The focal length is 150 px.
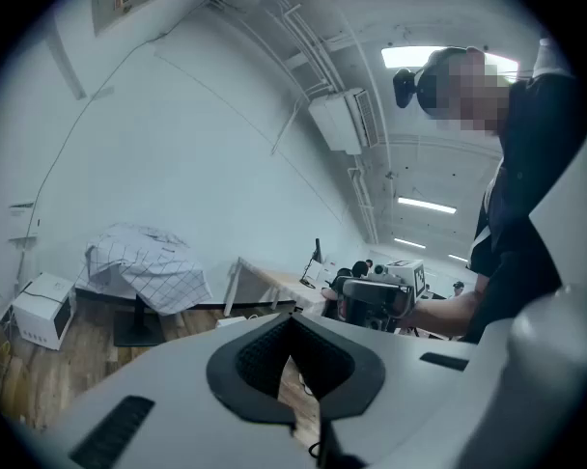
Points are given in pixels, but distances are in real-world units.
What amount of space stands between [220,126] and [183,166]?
534 mm

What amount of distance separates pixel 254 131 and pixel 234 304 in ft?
7.217

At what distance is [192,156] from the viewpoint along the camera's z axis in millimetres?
1056

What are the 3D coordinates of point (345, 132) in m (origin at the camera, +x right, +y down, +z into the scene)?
(0.750, -1.471, 1.817)

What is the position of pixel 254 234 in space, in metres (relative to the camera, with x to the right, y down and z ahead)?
(-0.491, -0.007, 1.791)

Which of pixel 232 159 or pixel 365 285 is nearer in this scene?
pixel 365 285

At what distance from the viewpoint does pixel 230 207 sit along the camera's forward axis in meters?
1.468

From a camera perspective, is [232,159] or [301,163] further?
[301,163]

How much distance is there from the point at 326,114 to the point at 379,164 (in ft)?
7.176

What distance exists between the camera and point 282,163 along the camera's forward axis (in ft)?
6.061

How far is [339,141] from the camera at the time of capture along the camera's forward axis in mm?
2032

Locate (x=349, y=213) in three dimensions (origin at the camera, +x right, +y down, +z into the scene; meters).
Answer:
(1.639, -0.608, 4.086)

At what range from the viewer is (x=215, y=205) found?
1344 millimetres

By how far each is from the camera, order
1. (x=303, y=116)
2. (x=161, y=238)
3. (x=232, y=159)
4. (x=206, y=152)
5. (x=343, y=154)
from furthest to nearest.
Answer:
(x=343, y=154) → (x=303, y=116) → (x=232, y=159) → (x=206, y=152) → (x=161, y=238)

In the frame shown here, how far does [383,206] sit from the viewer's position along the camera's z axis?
4751 mm

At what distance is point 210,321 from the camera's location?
4.507 feet

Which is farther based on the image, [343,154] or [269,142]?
[343,154]

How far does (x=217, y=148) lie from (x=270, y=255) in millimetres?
1505

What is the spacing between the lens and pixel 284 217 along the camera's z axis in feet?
6.977

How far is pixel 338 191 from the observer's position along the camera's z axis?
3245 millimetres

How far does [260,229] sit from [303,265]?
1.375m

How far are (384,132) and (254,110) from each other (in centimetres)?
170.2

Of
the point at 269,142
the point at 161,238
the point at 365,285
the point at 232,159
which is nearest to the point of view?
the point at 365,285
